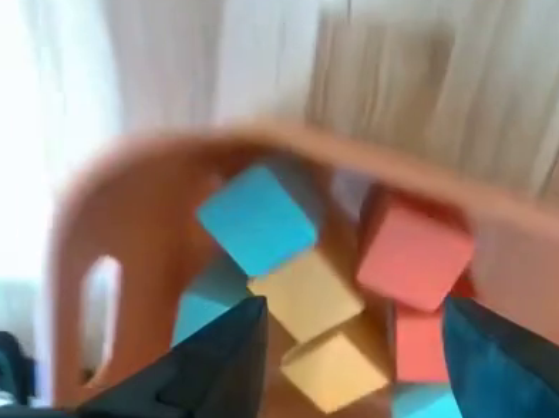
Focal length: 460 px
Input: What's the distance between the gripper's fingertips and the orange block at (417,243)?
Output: ~4.6 cm
